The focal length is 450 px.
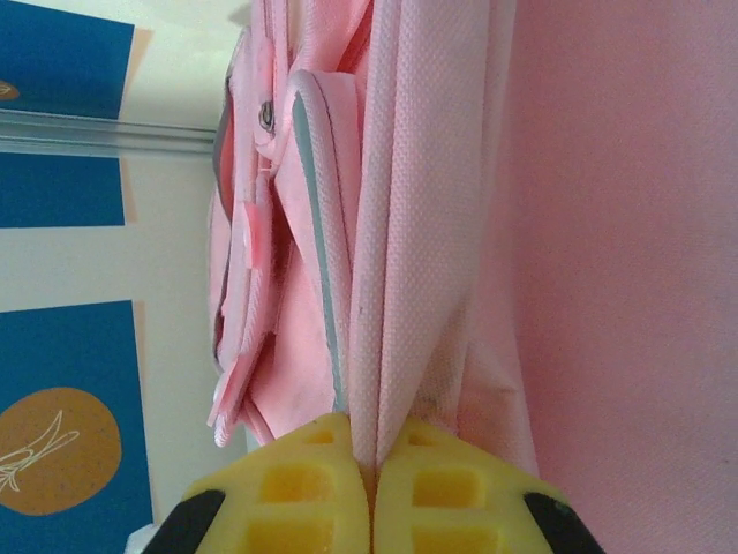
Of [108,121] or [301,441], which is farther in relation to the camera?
[108,121]

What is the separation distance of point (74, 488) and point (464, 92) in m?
0.737

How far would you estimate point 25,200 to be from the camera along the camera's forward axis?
0.593 meters

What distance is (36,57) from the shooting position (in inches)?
17.71

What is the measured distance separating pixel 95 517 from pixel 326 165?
720mm

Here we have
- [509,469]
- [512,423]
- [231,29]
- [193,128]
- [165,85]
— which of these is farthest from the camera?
[193,128]

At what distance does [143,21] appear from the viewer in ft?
1.331

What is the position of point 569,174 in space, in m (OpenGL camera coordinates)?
(0.061, 0.031, -0.135)

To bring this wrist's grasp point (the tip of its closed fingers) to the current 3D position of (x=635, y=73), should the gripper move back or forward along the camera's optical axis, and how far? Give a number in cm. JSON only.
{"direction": "forward", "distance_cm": 3.5}

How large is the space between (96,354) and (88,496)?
191 millimetres

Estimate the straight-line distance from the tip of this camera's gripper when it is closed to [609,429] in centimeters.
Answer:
8.0

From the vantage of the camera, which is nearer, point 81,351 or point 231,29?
point 231,29

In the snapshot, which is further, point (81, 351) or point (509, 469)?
point (81, 351)

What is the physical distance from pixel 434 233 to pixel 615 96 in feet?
0.308

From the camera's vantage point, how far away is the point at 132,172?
0.660m

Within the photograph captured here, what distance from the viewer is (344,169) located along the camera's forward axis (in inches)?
3.92

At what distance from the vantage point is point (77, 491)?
1.981 ft

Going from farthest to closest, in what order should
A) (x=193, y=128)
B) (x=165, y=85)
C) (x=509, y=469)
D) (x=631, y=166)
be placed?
(x=193, y=128)
(x=165, y=85)
(x=631, y=166)
(x=509, y=469)

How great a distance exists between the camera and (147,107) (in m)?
0.588

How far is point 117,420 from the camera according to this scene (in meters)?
0.632

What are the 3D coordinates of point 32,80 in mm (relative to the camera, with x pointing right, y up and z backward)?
(-367, 216, -493)

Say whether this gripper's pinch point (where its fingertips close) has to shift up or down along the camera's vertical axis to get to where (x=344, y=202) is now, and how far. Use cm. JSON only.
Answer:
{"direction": "up", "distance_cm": 5.0}

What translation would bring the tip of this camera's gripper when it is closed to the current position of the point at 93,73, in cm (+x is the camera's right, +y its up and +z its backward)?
(-30.0, 25.6, -39.7)

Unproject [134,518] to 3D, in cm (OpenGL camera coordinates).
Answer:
(-33.0, -34.3, -63.6)

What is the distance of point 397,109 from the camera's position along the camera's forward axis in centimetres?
7.5

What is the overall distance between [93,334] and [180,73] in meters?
0.371

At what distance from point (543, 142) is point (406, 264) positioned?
8.5 cm
